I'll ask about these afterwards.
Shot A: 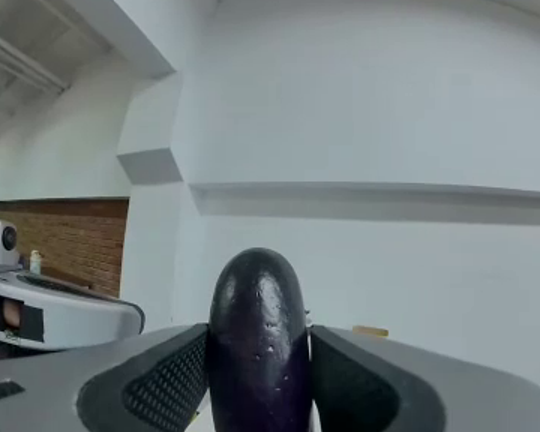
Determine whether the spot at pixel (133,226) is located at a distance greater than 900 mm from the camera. Yes.
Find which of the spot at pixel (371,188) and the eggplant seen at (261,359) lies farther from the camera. spot at pixel (371,188)
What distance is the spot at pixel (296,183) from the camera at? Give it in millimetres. 1134
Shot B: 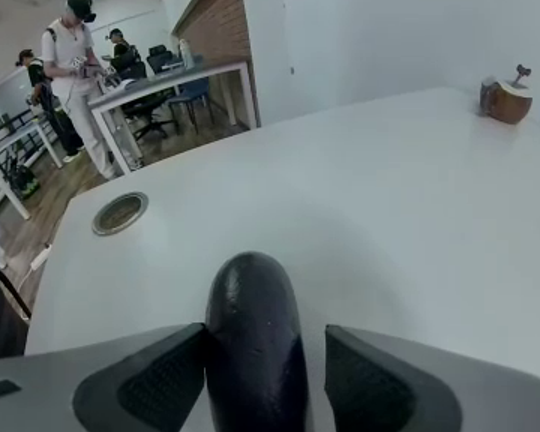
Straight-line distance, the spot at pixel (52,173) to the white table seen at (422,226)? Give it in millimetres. 4649
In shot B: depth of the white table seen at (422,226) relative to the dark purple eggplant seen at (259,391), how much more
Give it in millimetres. 85
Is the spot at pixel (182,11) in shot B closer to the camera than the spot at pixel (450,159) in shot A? No.
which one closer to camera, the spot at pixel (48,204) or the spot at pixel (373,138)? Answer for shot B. spot at pixel (373,138)
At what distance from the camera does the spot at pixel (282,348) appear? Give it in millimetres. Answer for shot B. 92
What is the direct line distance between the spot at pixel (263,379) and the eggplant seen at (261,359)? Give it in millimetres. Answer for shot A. 9
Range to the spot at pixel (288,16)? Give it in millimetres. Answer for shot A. 1332
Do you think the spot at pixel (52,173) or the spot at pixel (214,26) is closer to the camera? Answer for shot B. spot at pixel (214,26)
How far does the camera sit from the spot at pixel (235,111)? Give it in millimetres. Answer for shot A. 1268
